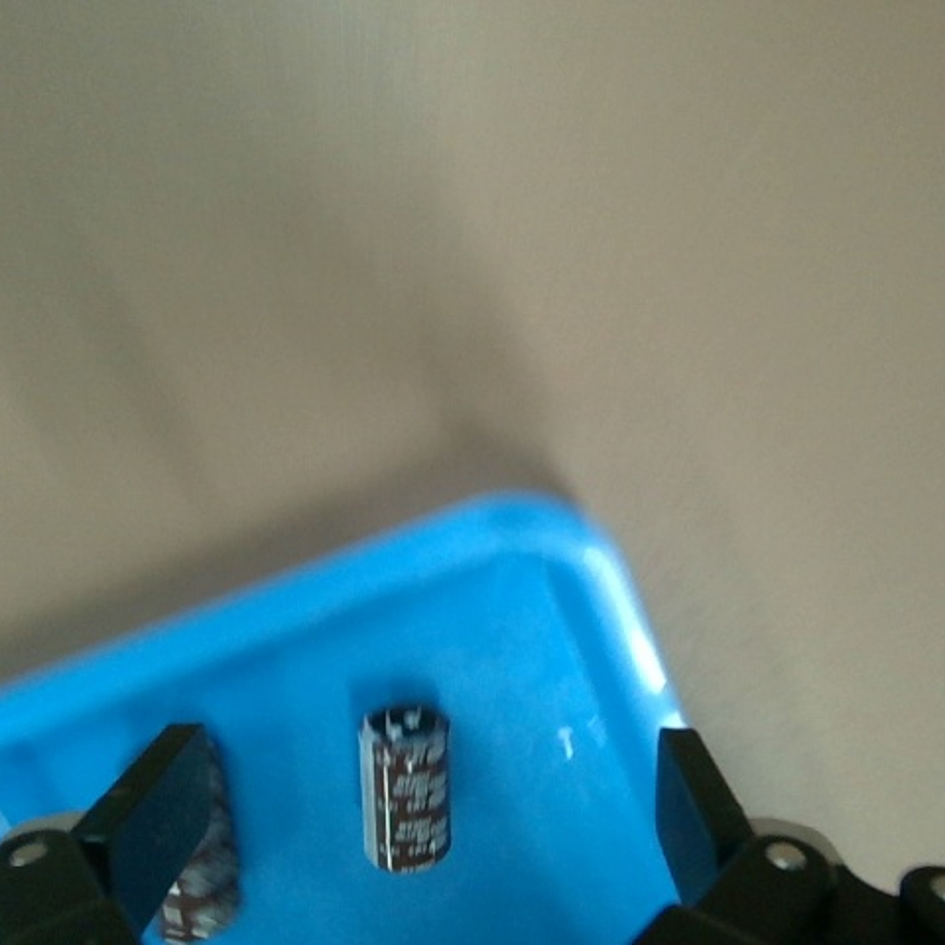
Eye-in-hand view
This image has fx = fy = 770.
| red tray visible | NO |
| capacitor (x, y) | (408, 788) |
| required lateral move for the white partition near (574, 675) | white partition not visible |
